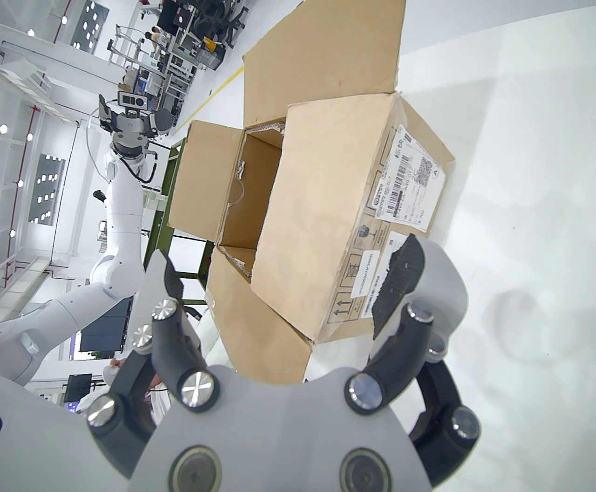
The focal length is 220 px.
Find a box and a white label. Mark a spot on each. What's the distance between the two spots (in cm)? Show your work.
Box: pixel (344, 67), depth ~ 20.4 cm
White label: pixel (363, 282), depth ~ 22.3 cm
Difference in the image plane ~ 21.0 cm
Depth difference = 22.3 - 20.4 = 1.9 cm
Straight-line distance = sqrt(difference in the image plane**2 + depth difference**2) = sqrt(21.0**2 + 1.9**2) = 21.1 cm
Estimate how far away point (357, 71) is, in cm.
19.3
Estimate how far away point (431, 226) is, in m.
0.277
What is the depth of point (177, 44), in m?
3.728
